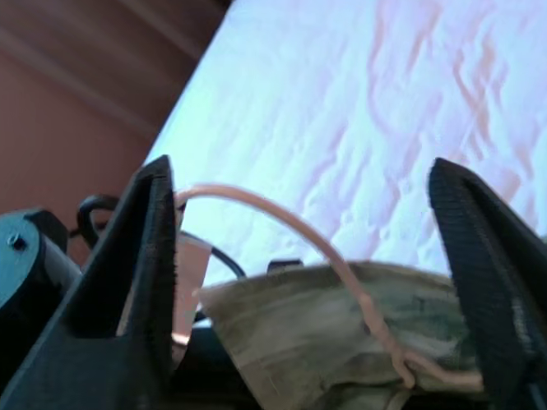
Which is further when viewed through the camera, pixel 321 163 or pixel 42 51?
pixel 42 51

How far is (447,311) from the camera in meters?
0.18

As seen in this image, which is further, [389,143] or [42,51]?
[42,51]

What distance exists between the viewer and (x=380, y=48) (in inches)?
29.81

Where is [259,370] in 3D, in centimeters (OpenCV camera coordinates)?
(-0.5, 5.4, 17.2)

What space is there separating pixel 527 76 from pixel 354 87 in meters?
0.23

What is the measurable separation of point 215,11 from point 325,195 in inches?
49.59

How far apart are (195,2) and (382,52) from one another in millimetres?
1154

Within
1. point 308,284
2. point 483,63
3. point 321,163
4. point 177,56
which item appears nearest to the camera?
point 308,284

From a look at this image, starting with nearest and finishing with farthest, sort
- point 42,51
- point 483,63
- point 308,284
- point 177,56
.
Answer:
1. point 308,284
2. point 483,63
3. point 42,51
4. point 177,56

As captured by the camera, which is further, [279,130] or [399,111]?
[279,130]

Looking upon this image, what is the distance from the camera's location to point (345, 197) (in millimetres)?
709

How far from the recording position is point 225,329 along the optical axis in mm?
169

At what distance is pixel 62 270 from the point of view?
0.23m

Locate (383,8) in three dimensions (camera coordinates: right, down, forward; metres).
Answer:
(0.163, -0.292, 0.778)

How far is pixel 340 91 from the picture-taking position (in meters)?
0.78

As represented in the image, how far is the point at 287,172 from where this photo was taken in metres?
0.78

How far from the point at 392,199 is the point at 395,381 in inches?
19.31

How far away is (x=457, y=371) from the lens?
0.19 m

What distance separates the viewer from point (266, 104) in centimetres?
86.3

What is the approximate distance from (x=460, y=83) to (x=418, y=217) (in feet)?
0.59

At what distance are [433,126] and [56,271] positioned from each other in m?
0.54

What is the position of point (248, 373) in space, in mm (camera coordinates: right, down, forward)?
(-8, 54, 171)
